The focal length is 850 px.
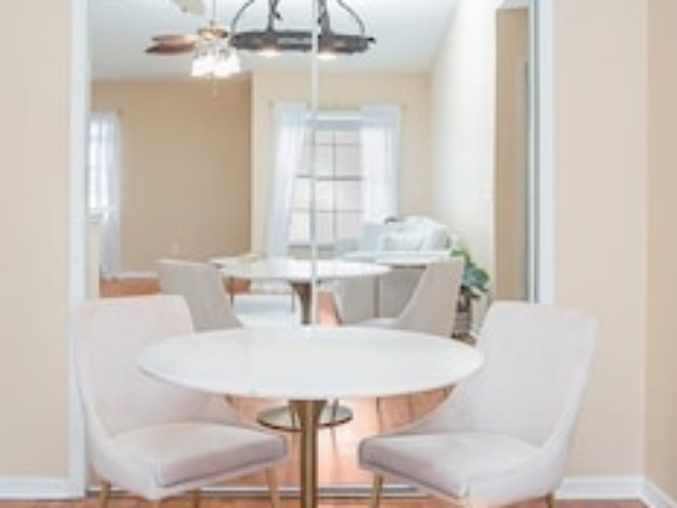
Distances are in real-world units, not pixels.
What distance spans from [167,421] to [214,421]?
157mm

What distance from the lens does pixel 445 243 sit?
3642 millimetres

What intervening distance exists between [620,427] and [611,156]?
1.10 m

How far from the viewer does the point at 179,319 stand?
298 centimetres

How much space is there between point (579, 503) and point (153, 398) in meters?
1.78

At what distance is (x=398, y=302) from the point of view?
11.7 feet

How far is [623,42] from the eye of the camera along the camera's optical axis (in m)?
3.46

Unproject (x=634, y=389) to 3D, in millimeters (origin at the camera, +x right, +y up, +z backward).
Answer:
(1191, -540, -3552)

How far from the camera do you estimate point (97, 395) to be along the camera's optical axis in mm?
2698

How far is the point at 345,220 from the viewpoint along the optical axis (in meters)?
3.55

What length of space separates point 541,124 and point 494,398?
49.4 inches

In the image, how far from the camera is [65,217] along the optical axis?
337 cm

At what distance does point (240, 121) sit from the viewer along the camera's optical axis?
3.54m

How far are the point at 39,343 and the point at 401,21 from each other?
6.47 feet

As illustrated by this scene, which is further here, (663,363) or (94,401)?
(663,363)

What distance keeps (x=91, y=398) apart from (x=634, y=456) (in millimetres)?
2200

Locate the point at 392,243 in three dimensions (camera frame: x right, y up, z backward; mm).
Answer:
(221, 49, -3598)

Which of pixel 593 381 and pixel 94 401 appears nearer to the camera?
pixel 94 401

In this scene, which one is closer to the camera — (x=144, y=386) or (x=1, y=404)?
(x=144, y=386)

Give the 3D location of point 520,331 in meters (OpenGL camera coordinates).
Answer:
(0.59, -0.24, -2.82)

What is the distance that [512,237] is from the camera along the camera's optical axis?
12.0 ft
